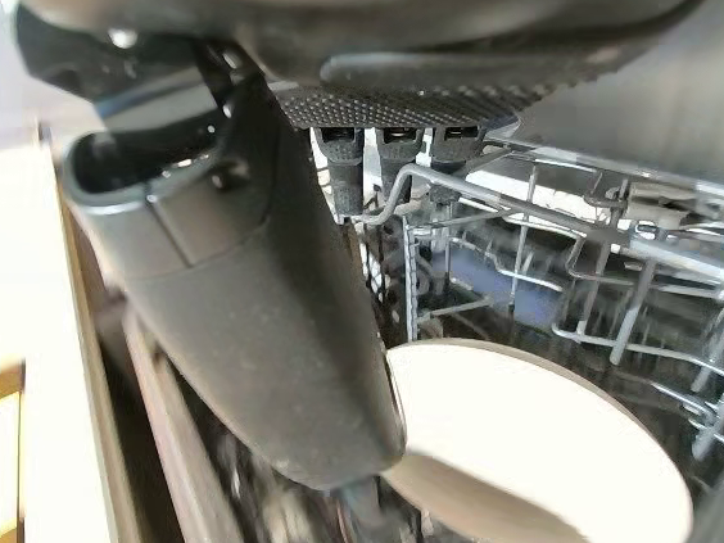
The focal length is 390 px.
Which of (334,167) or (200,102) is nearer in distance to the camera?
(200,102)

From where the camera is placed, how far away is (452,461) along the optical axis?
0.30 meters

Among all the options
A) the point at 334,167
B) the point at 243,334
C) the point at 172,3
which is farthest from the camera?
the point at 334,167

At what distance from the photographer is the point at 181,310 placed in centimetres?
5.8

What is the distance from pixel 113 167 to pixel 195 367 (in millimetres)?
33

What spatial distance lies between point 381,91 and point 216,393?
5.8 cm

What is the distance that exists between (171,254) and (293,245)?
0.02m

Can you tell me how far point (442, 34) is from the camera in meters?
0.05

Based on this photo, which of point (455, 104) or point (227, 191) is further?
point (455, 104)

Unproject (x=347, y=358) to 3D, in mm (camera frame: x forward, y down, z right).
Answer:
(72, 16, -3)

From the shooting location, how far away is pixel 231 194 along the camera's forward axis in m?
0.05

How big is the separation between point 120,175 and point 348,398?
0.175ft

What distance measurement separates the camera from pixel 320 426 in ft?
0.25

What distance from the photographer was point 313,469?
8.6cm

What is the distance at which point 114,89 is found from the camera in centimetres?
5.0

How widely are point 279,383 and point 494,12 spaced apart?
0.06 m

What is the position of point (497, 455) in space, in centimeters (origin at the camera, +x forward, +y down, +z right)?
(27.5, 13.3, 9.8)

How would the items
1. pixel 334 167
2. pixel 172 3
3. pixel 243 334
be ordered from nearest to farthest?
pixel 172 3, pixel 243 334, pixel 334 167

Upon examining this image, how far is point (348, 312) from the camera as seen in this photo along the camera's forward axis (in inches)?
2.81

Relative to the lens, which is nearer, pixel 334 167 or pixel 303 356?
pixel 303 356

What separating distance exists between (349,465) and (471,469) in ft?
0.81

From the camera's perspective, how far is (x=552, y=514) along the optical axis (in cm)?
26.0

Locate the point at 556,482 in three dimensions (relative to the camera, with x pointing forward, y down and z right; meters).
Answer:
(0.247, 0.138, 0.127)
